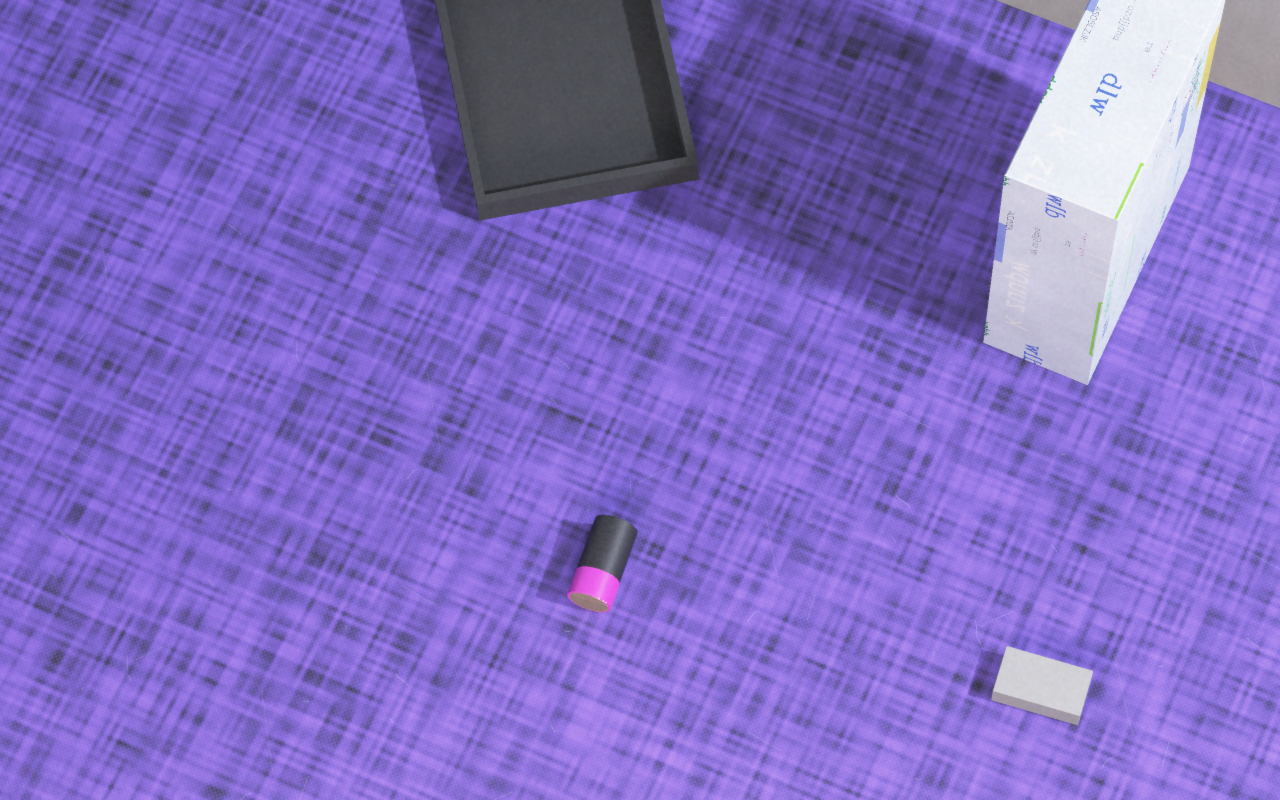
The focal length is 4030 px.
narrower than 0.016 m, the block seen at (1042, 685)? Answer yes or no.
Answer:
no
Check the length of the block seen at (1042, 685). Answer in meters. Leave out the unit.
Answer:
0.05
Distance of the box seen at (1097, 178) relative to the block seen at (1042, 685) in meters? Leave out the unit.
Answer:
0.30
